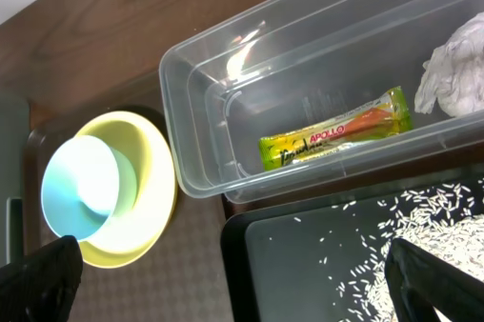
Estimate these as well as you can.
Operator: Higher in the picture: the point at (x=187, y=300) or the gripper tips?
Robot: the gripper tips
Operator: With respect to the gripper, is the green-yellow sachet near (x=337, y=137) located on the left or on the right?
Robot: right
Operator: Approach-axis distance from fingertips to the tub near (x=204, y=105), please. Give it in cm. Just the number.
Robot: 23.4
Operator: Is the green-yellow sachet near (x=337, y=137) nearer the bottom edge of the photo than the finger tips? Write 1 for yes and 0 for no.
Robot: 0
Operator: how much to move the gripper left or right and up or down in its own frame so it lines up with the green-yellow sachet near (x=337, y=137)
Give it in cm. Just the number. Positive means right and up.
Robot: (9.7, -3.5)
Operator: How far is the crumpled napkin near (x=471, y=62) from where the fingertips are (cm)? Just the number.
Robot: 26.9
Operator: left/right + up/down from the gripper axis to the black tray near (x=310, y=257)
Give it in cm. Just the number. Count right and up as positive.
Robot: (7.4, -13.9)
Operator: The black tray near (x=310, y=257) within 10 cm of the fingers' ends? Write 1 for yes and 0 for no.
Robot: 0
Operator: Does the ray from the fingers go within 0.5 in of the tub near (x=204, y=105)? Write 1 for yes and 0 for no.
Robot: 0
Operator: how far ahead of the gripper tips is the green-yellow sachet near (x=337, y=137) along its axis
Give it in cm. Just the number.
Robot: 19.1
